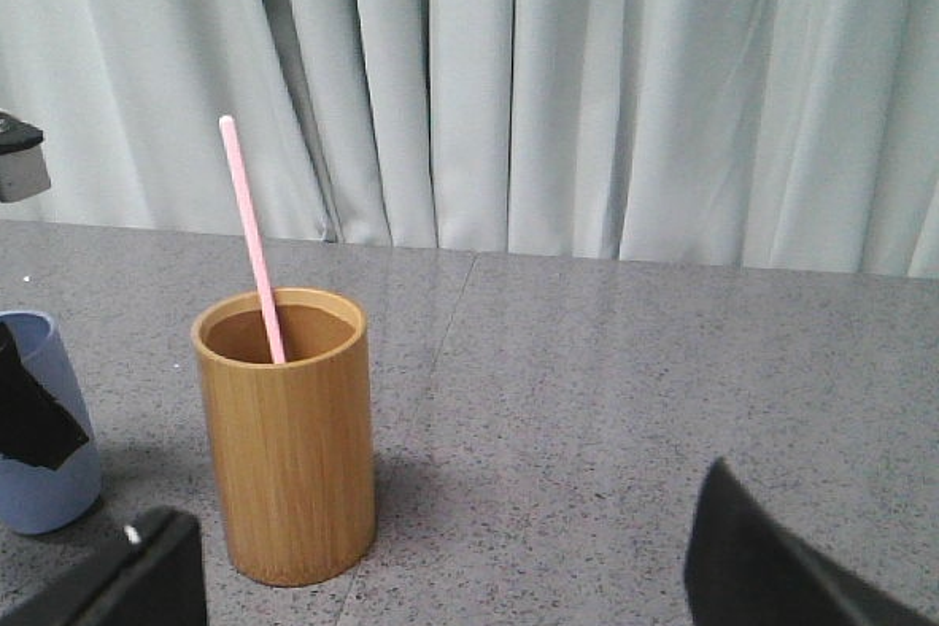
Pulling the cup near (288, 425) to centre it in the picture: is the trailing edge its right or left side? Answer: Left
From the camera's perspective, if the gripper moves sideways to knock the pale pink chopstick near (269, 326) aside, is the gripper side closest to the pale pink chopstick near (269, 326) its right or left? Answer: Left
If the gripper sweeps from the far right of the camera view to the far left, does it pass the pale pink chopstick near (269, 326) before or after passing its current position? Answer: After
